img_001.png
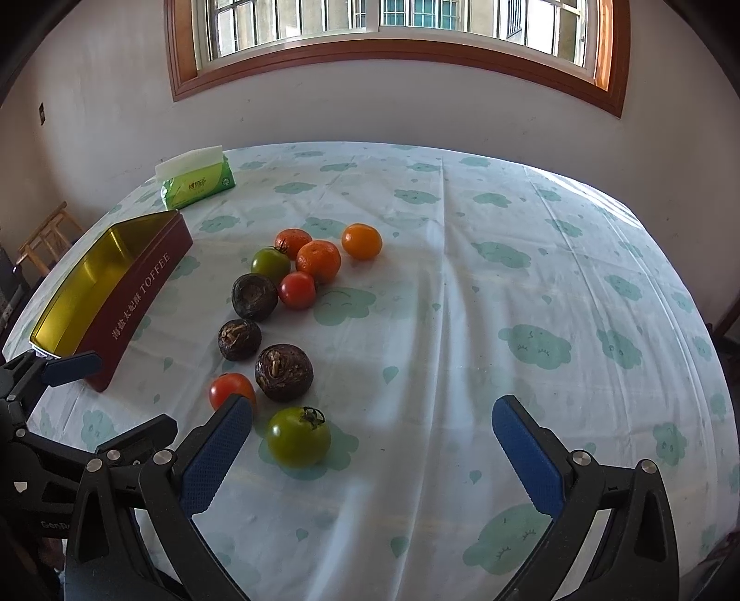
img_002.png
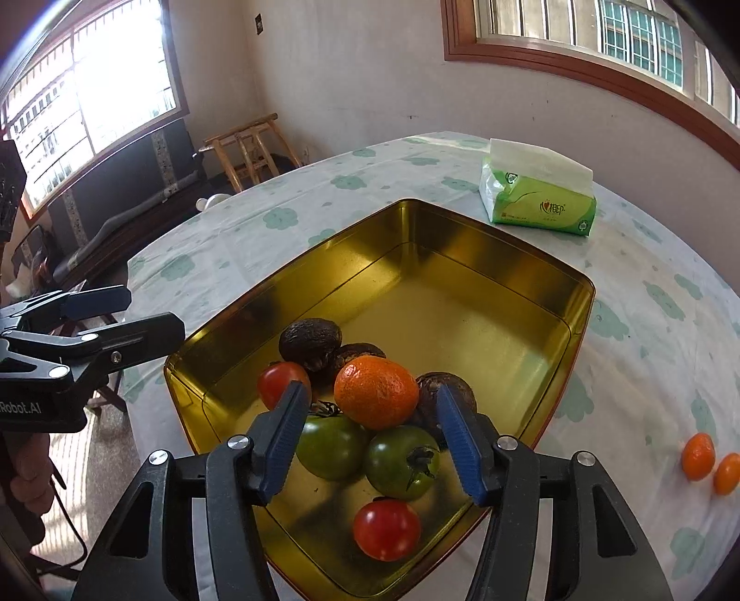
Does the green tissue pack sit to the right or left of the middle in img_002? Right
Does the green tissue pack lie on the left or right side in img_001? Left
